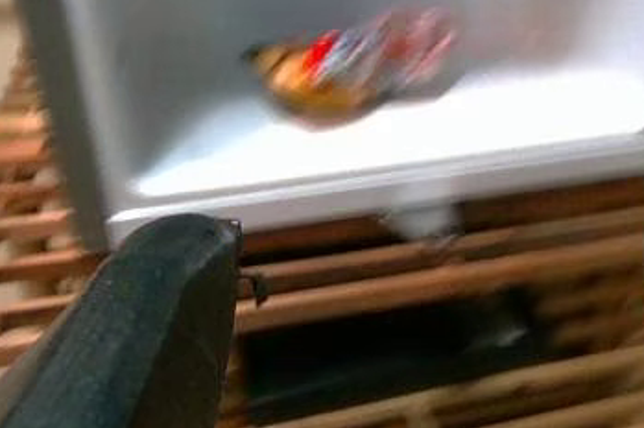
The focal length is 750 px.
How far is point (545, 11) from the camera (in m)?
0.59
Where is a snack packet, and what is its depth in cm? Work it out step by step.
Location: (349, 59)
Endpoints: (267, 91), (455, 43)
Size in the image = sqrt((455 - 267)^2 + (91 - 43)^2) = 194 px
True size: about 13.4 cm
Depth = focal length * true size / size in the image = 750 * 13.4 / 194 = 51.8 cm
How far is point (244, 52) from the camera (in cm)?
53.9
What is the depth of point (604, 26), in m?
0.54
